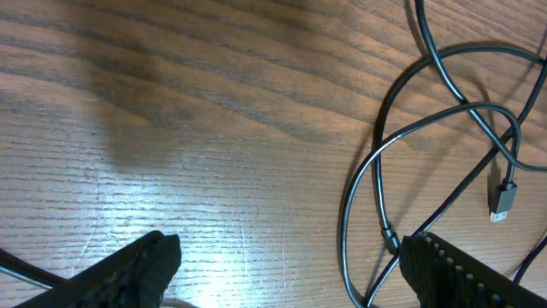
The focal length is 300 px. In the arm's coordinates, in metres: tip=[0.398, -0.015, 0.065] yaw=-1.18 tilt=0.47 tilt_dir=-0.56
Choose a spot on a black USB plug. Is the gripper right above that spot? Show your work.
Black USB plug: pixel (501, 204)
Where the gripper would land: (239, 182)
Offset right in the picture ≈ 0.220 m
Offset up in the picture ≈ -0.044 m
Picture right, in the arm's axes = (cos(yaw), sin(yaw)) = (cos(-1.18), sin(-1.18)) = (0.381, -0.925)
Picture up, in the arm's axes = (-sin(yaw), cos(yaw)) = (0.925, 0.381)
Move = offset right × picture right + offset up × picture up = 0.220 × (0.381, -0.925) + (-0.044) × (0.925, 0.381) = (0.043, -0.220) m
Goal = tip + move = (0.398, -0.015) + (0.043, -0.220) = (0.441, -0.235) m
Distance to move = √(0.043² + (-0.220)²) = 0.224 m
Lined up (within 0.02 m)? 0.224 ≥ 0.02, so no
